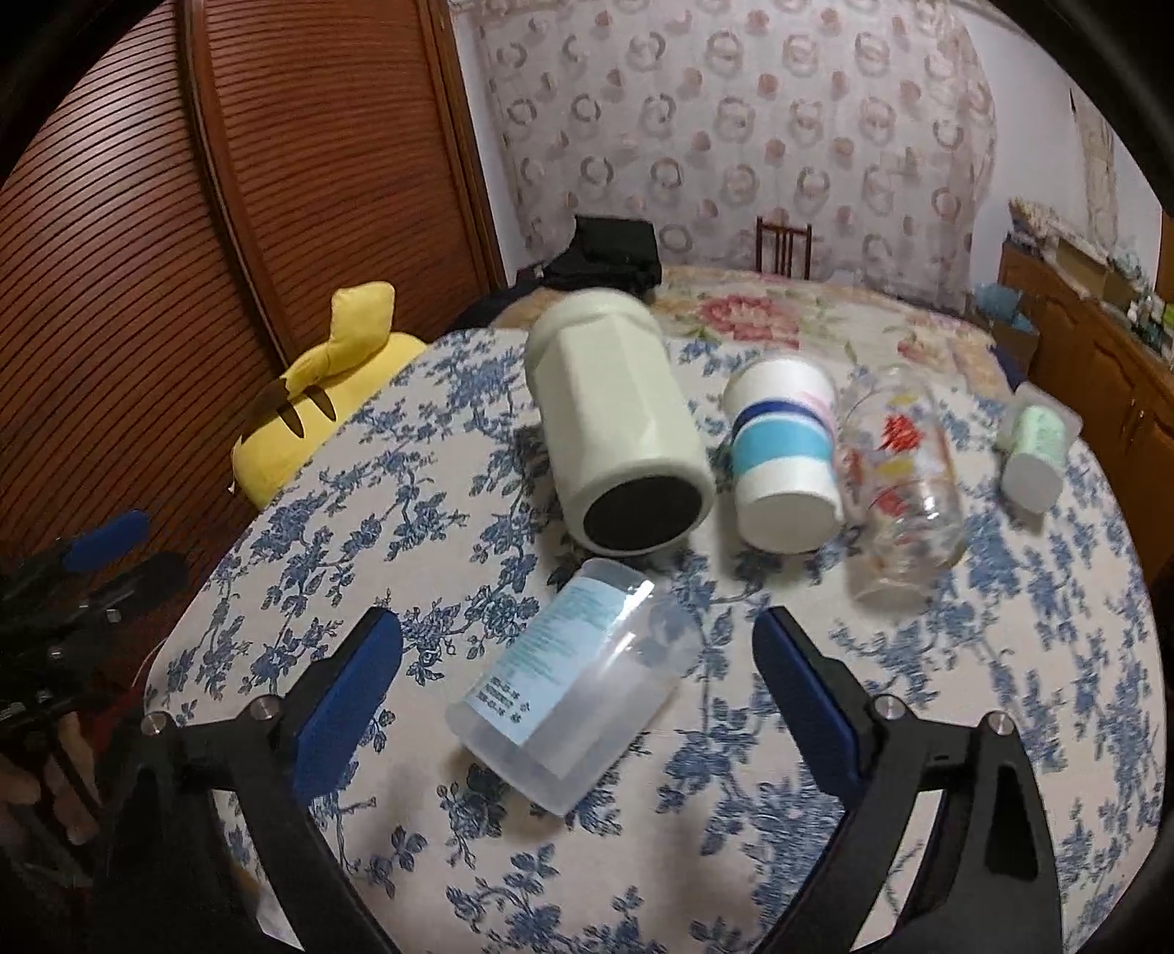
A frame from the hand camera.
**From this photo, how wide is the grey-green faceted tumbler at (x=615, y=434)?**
~7.1 centimeters

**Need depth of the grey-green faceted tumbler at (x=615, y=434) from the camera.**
~18.8 centimeters

